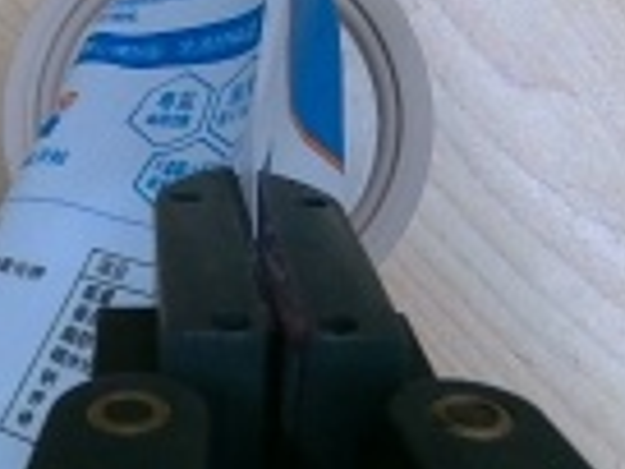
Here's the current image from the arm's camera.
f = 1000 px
<question>Say how much deeper the surface at (567, 402) sits than the surface at (126, 108). (Unit: meters) Leave out the unit.</question>
<answer>0.141</answer>
<question>how far is it the surface at (604, 190) to the surface at (126, 108)
(Unit: meters) Leave out the unit.</question>
<answer>0.179</answer>
<question>So how far away from us is the surface at (618, 328) in this picture? (Unit: meters) Leave out the unit.</question>
<answer>0.290</answer>
<question>Checking: how far is the surface at (466, 328) from my camera right now? (Unit: meters) Leave out the unit.</question>
<answer>0.283</answer>
<question>The surface at (498, 195) to the surface at (618, 328), how far? (Unit: meters) Leave out the unit.</question>
<answer>0.049</answer>
